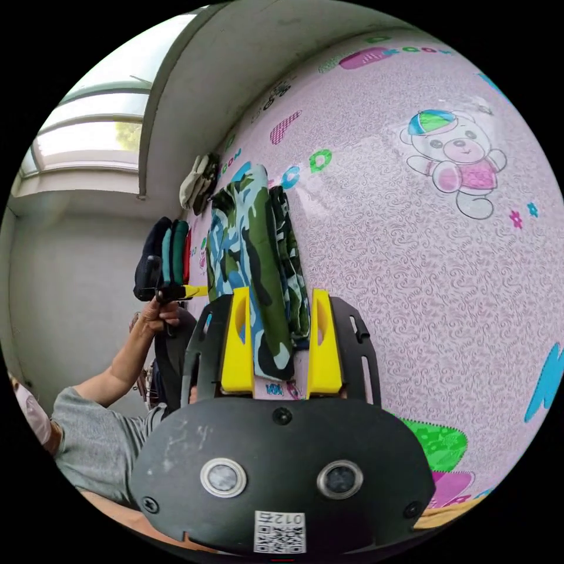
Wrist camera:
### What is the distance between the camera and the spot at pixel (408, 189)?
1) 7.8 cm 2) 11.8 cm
2

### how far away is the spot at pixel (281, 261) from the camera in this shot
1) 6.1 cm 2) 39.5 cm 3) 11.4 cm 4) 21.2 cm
4

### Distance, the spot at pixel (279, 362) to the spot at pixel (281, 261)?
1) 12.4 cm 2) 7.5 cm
1

